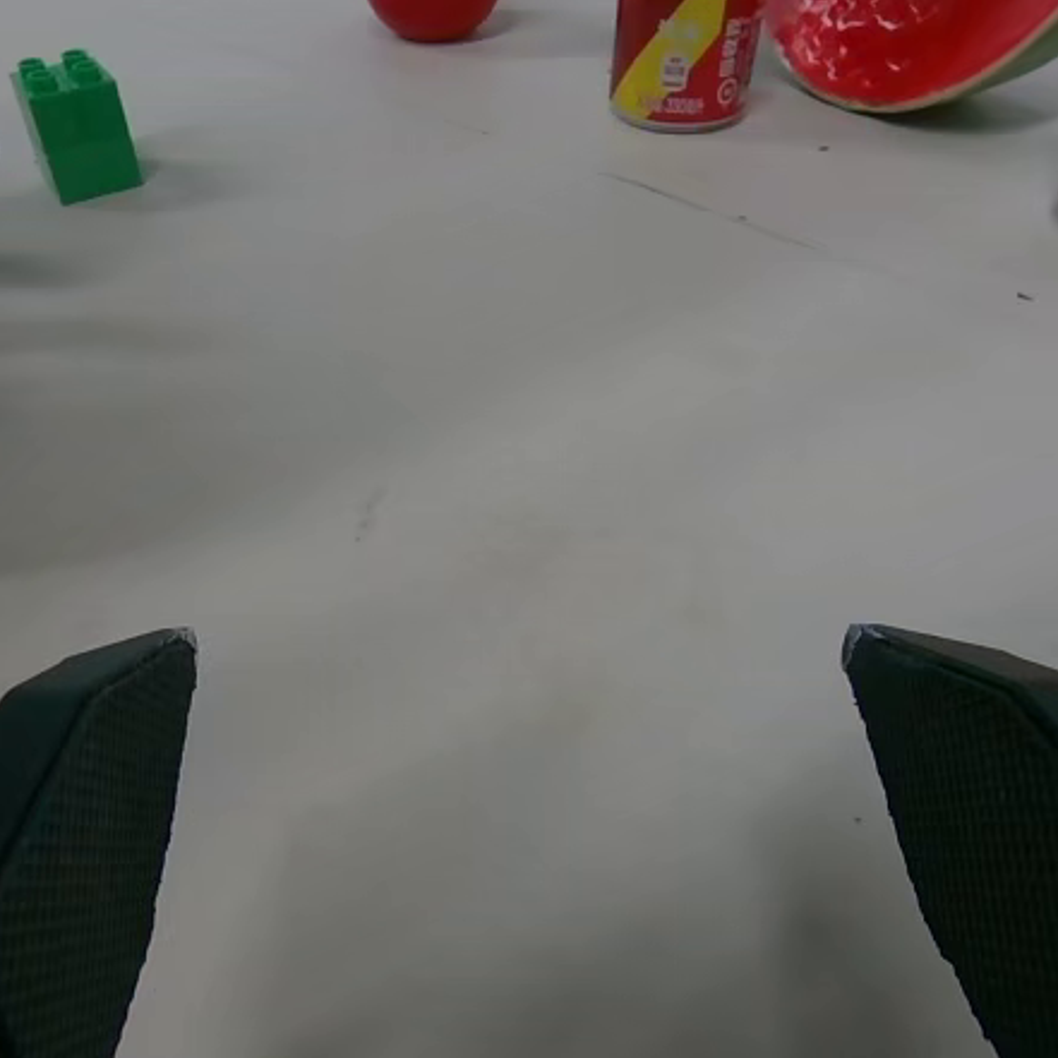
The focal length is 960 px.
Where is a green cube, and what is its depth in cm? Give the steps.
Pixel: (73, 111)
Edge pixels: (59, 65), (97, 196)
Size in the image = √((97 − 59)² + (196 − 65)²) = 136 px
Physical size ≈ 4.4 cm
Depth = focal length × physical size ÷ size in the image = 960 × 4.4 ÷ 136 = 31.1 cm
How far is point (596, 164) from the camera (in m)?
0.334
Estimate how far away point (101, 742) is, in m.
0.076
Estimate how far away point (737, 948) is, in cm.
13.1
